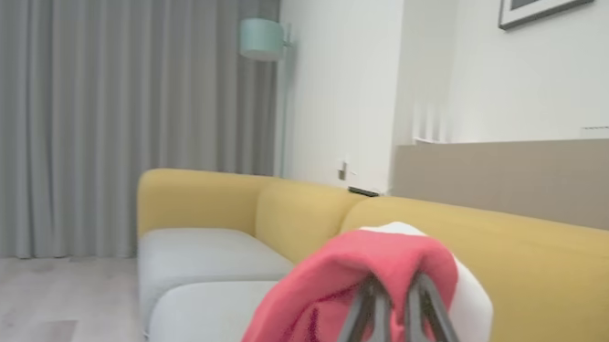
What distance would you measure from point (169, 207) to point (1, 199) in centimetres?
122.4

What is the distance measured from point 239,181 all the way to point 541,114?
1.799 metres

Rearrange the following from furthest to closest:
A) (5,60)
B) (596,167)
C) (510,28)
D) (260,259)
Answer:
1. (5,60)
2. (260,259)
3. (510,28)
4. (596,167)

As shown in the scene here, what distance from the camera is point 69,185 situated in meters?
3.311

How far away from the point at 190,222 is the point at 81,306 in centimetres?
71.4

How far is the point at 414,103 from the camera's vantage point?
76.99 inches

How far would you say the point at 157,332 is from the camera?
1.152m

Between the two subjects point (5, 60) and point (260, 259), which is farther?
point (5, 60)

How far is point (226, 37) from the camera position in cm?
364.9

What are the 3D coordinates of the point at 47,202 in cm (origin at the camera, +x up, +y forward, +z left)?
(-22.4, 326.8, 165.6)

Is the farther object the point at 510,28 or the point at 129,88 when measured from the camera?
the point at 129,88

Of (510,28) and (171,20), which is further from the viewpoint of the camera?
(171,20)

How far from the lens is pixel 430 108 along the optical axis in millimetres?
1917

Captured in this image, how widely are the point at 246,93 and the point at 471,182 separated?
253.9cm

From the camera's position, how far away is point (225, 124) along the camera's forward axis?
3635 millimetres

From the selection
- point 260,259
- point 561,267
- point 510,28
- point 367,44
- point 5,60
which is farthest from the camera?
point 5,60

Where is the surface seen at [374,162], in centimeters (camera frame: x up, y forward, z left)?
(3.9, 205.5, -31.9)

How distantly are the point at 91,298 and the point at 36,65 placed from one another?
167.0 cm

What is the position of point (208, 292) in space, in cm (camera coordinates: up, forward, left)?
(-35.5, 133.8, 27.8)

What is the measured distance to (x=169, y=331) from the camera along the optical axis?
1.089 meters

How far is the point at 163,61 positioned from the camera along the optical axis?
3506mm

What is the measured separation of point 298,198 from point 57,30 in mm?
2164

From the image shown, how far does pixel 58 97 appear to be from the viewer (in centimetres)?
330.3
